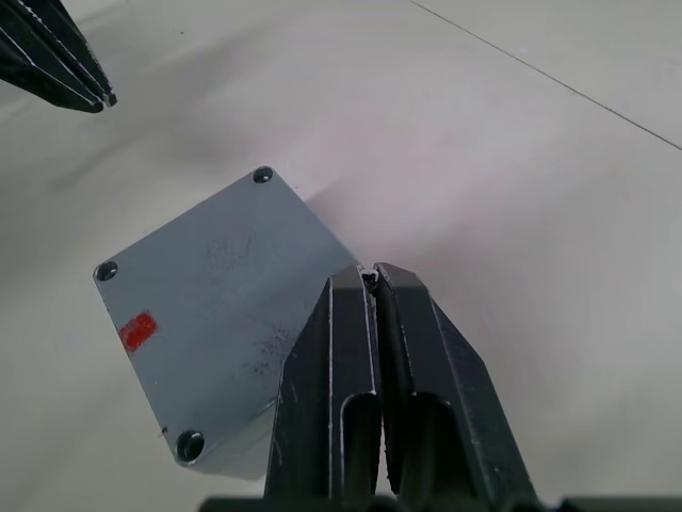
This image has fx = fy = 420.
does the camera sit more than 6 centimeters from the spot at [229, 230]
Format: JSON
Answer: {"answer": true}
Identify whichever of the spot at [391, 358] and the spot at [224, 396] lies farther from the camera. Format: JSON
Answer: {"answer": "spot at [224, 396]"}
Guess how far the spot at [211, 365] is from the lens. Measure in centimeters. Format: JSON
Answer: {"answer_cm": 10.5}
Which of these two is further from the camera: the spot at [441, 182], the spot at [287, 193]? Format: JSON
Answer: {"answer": "spot at [441, 182]"}
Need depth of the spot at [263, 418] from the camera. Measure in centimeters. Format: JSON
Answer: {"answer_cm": 9.9}
